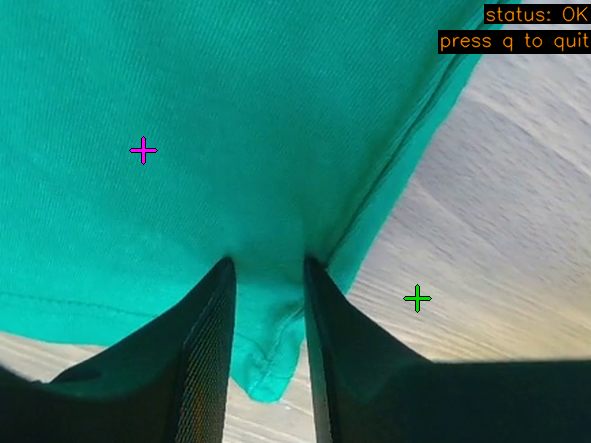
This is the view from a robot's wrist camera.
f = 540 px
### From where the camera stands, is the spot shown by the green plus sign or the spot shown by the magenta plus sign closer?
The spot shown by the magenta plus sign.

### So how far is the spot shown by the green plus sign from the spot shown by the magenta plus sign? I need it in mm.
Approx. 89 mm.

